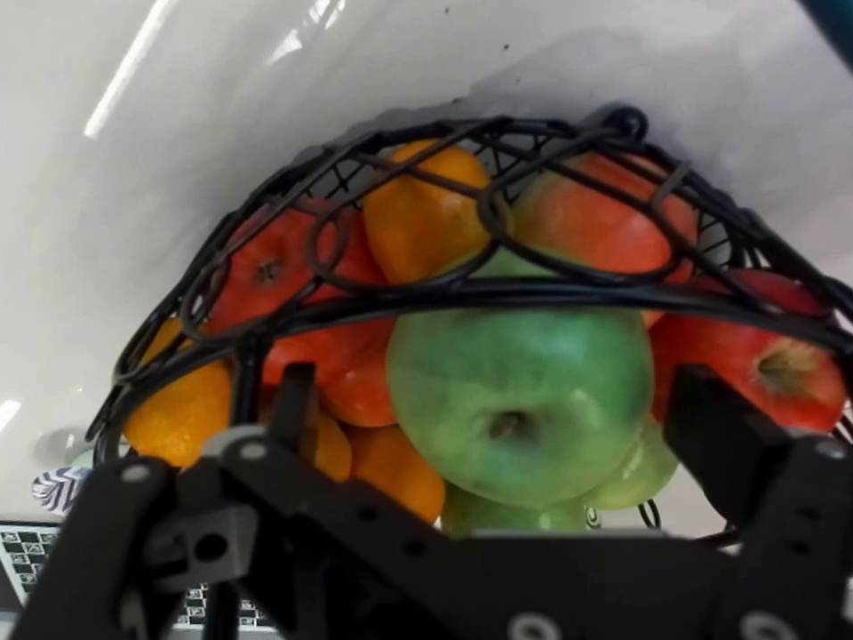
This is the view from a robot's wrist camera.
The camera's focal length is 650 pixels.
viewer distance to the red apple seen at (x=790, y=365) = 217 mm
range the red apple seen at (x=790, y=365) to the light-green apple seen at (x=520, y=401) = 121 mm
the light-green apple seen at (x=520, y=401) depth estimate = 155 mm
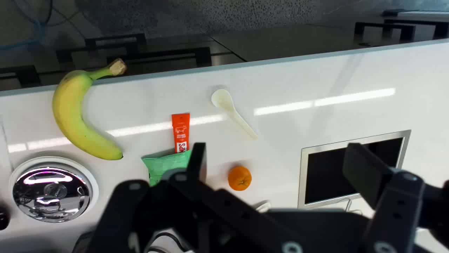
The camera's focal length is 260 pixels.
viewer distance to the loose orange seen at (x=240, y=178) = 558 mm
